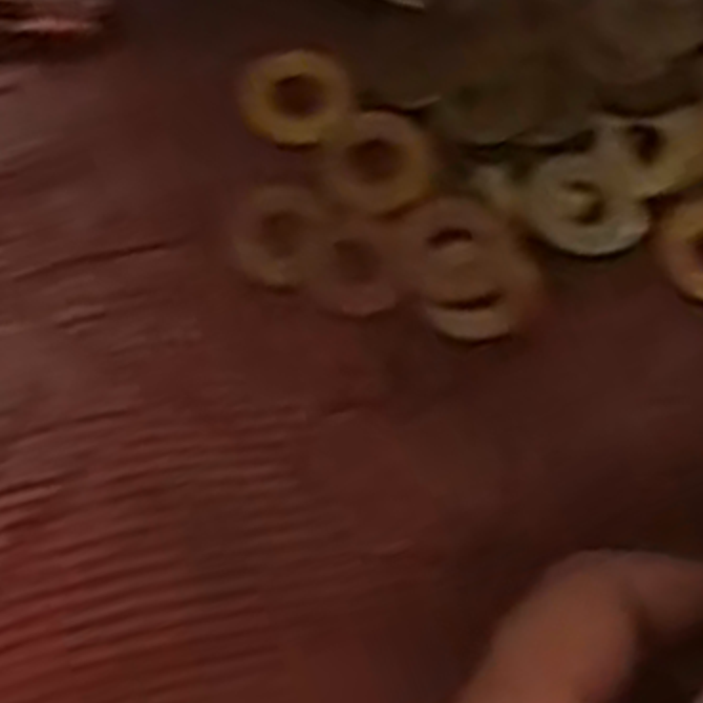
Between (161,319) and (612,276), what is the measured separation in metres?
0.090

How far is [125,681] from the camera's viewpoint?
0.890ft

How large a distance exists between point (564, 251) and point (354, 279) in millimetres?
43

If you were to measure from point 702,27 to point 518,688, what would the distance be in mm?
167

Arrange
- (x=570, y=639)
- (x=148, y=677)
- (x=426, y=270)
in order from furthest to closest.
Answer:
(x=426, y=270), (x=148, y=677), (x=570, y=639)

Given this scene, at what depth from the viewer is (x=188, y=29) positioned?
0.334 meters

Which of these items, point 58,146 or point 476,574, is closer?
point 476,574

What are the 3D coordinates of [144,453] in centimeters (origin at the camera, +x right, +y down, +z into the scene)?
(-3.9, 1.9, 28.3)

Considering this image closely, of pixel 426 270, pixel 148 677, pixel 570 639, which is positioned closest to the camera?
pixel 570 639

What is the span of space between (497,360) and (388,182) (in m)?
0.047

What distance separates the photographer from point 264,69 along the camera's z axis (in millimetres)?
331

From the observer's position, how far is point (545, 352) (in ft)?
0.976

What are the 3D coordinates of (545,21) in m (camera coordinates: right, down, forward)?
(0.042, -0.071, 0.331)

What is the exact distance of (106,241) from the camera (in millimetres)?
309

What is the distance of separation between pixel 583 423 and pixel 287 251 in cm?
6.9

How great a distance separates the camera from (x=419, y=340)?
0.299m

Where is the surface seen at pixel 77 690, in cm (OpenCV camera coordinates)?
(-4.9, 6.1, 27.1)

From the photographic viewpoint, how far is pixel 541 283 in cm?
30.4

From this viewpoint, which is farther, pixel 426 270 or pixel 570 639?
pixel 426 270

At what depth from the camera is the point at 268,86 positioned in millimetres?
329

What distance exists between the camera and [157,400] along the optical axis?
290 mm

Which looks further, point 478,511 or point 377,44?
point 377,44
